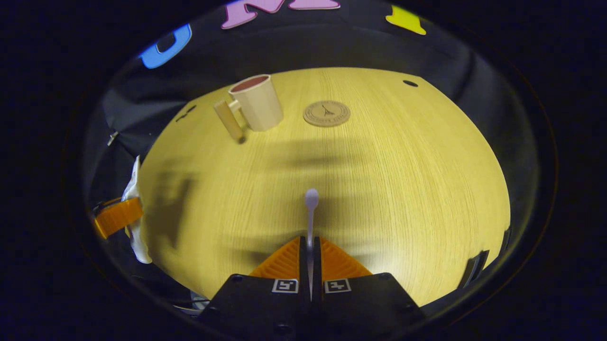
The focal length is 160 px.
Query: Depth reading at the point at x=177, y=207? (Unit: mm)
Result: 220
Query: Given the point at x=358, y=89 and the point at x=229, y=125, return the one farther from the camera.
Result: point at x=358, y=89
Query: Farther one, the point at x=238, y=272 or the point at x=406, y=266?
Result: point at x=238, y=272
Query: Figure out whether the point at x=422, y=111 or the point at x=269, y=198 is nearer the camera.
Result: point at x=269, y=198
